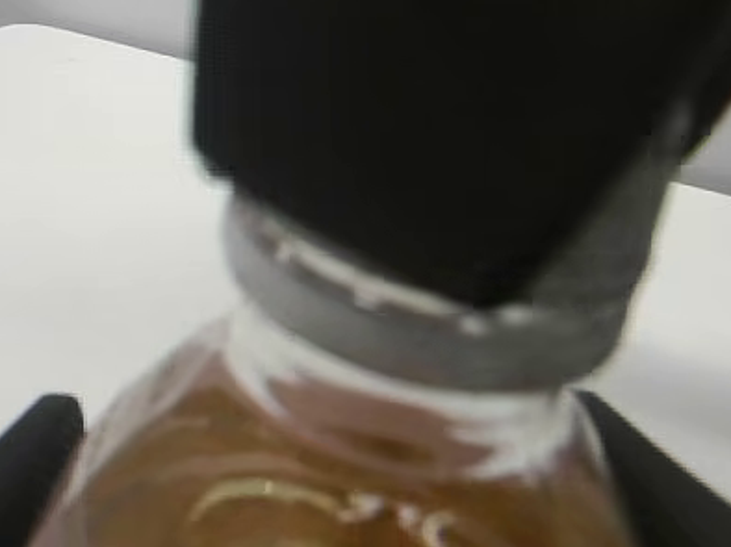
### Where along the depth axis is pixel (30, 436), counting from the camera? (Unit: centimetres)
10.3 cm from the camera.

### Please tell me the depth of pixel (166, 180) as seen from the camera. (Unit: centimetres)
About 51.5 cm from the camera.

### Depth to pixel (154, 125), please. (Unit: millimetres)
That's 585 mm.

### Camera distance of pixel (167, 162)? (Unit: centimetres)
Looks like 53.8 cm.

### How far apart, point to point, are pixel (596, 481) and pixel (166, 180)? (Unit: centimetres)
Looks like 44.1 cm.

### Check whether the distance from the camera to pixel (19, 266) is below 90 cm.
Yes

